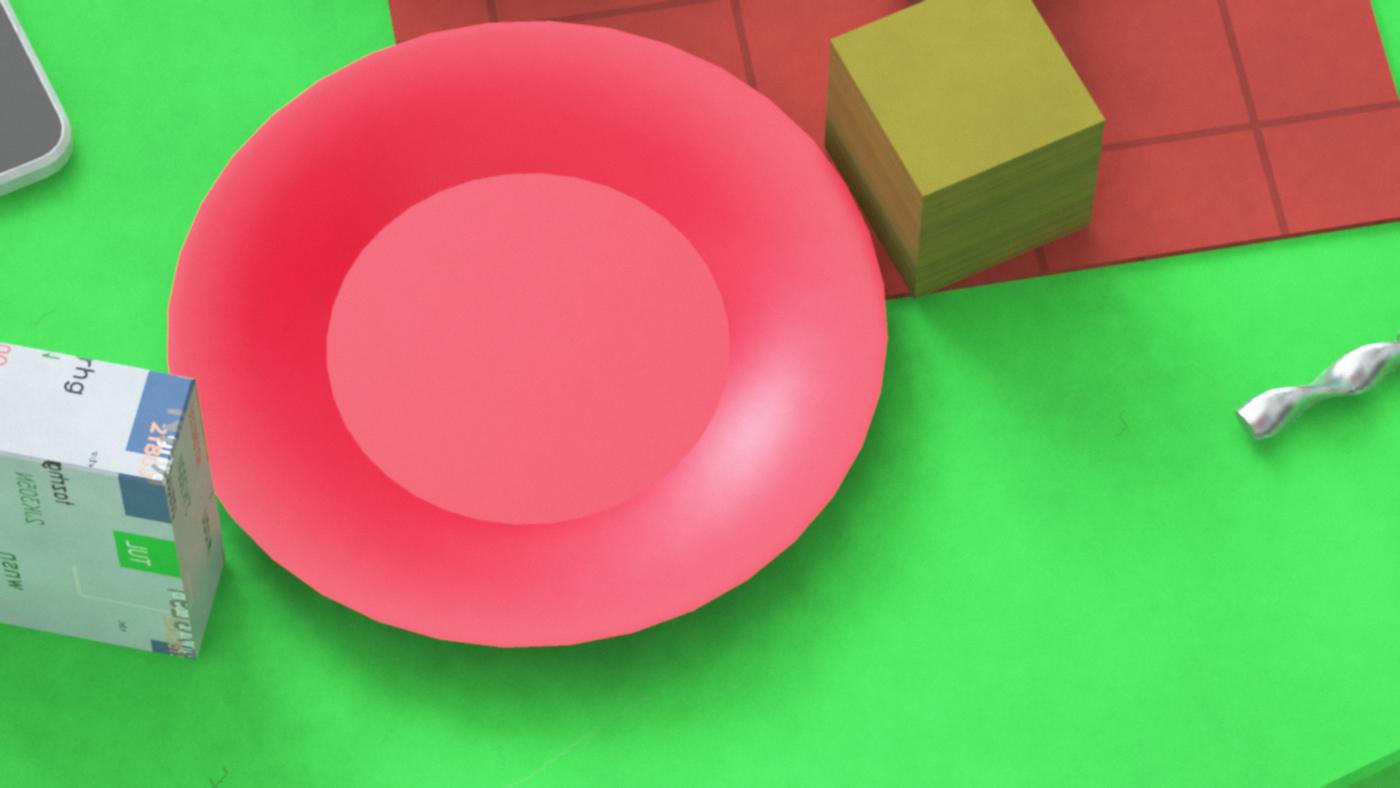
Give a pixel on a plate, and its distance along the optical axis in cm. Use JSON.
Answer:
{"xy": [528, 333], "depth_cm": 119.9}

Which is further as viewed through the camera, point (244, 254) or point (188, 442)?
point (244, 254)

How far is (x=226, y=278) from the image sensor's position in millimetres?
1196

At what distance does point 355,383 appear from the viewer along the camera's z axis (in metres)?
1.193

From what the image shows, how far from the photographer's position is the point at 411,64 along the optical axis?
48.19 inches

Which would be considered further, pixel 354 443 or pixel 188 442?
pixel 354 443

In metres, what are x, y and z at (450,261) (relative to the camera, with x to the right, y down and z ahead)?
(-0.059, -0.032, 1.209)

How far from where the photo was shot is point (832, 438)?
3.856ft

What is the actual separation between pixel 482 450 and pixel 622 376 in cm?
3.8

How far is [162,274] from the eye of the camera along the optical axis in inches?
47.79

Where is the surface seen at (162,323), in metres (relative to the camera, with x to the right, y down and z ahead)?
(-0.128, -0.017, 1.207)

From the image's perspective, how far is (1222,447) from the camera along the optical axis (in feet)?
3.915

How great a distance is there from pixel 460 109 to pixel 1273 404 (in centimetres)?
20.7

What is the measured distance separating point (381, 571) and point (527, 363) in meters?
0.068

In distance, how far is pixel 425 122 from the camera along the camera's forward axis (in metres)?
1.220

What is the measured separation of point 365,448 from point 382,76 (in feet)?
0.318

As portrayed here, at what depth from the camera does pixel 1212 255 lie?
1.219m
